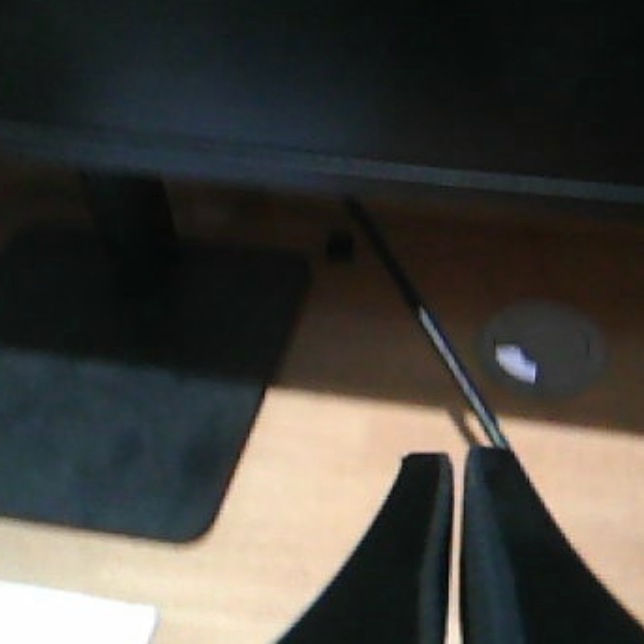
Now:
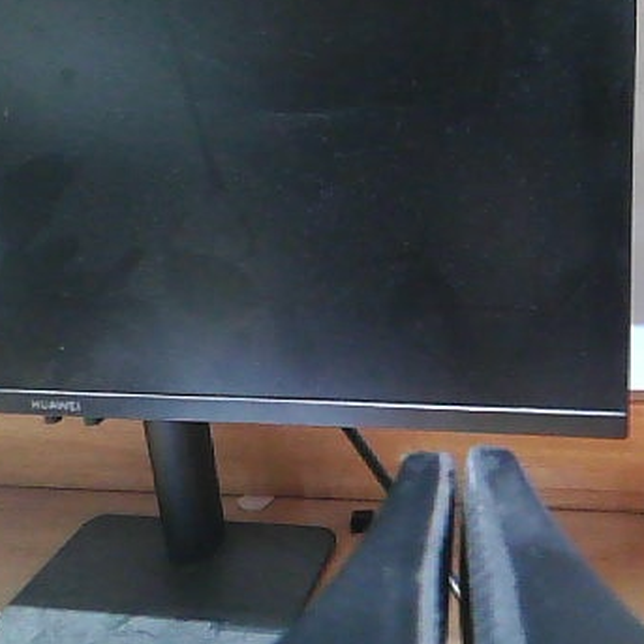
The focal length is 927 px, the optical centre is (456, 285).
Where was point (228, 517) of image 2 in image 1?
[180, 230]
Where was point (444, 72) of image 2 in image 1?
out of view
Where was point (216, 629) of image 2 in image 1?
[178, 382]
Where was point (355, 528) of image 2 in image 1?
[333, 255]
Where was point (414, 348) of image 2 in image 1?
[425, 98]
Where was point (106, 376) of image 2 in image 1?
[0, 106]
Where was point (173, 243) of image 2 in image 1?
out of view
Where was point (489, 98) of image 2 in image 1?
out of view
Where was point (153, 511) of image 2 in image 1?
[93, 225]
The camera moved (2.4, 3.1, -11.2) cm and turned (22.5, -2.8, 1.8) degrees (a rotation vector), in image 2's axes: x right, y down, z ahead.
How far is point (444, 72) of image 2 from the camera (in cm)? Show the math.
In image 1: out of view, so can't triangulate
Estimated depth ≈ 36.7 cm
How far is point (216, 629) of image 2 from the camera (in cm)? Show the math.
In image 1: (178, 382)
Lens distortion: small
Corrected for the turn = (178, 382) rotated by (-22.5, 2.8, -1.8) degrees = (204, 793)
Parallax in y = 793 - 629 = 164 px
Pixels from centre = 793 - 285 = 508 px
Depth = (focal length * move down - pixels from centre * move ahead) / parallax = (927 * 3.1 - 508 * (-11.2)) / 164 = (2873.7 - (-5689.6)) / 164 = 8563.3 / 164 = 52.2 cm
